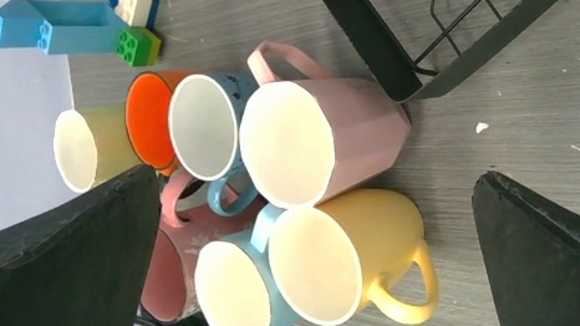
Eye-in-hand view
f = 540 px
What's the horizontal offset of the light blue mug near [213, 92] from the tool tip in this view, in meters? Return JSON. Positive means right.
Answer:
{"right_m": -0.08}
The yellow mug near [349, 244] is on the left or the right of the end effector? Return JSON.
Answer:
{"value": "right"}
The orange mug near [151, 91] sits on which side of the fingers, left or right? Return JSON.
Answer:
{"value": "left"}
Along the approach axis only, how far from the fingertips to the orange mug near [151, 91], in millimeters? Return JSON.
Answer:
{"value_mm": 253}
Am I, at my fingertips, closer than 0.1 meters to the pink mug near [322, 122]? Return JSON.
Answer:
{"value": false}
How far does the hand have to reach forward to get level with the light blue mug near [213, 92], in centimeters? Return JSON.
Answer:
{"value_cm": 20}
